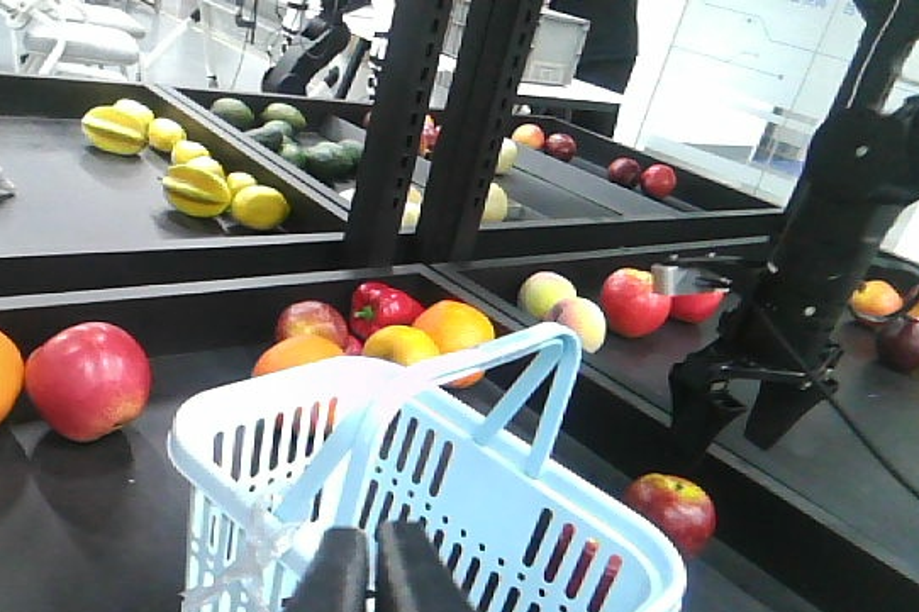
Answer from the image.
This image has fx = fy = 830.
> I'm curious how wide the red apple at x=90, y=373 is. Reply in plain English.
Around 93 mm across.
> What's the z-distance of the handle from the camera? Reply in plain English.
I'd say 480 mm.
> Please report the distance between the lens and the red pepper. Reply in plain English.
About 942 mm.
